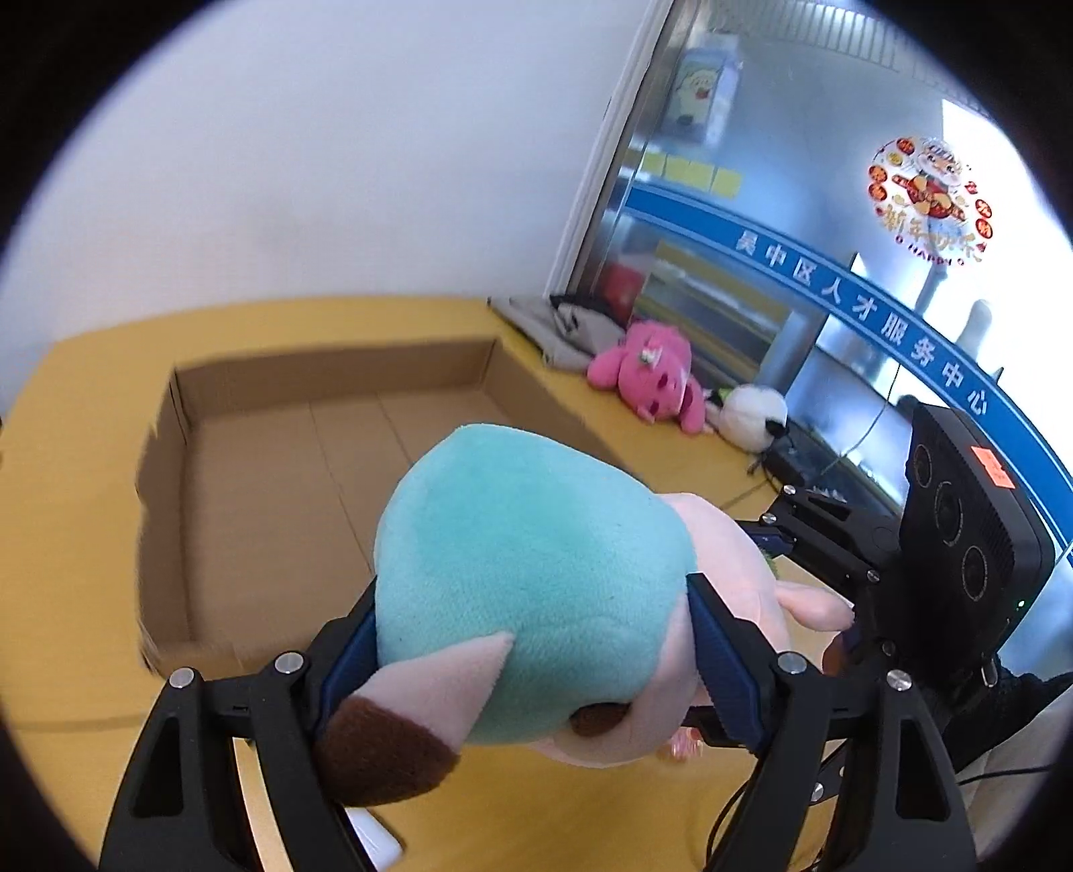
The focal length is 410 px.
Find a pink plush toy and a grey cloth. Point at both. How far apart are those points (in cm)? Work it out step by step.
Pink plush toy: pixel (650, 364), depth: about 64.8 cm
Grey cloth: pixel (571, 334), depth: about 78.9 cm
Gap across the image: about 15.0 cm
Depth gap = 78.9 - 64.8 = 14.1 cm
Distance = sqrt(gap across the image^2 + depth gap^2) = sqrt(15.0^2 + 14.1^2) = 20.6 cm
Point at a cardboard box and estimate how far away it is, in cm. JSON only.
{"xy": [273, 461], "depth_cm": 36.9}
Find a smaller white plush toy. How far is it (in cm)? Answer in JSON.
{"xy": [746, 416], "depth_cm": 67.5}
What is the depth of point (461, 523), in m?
0.093
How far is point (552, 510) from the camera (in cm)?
9.7
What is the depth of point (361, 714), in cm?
6.1
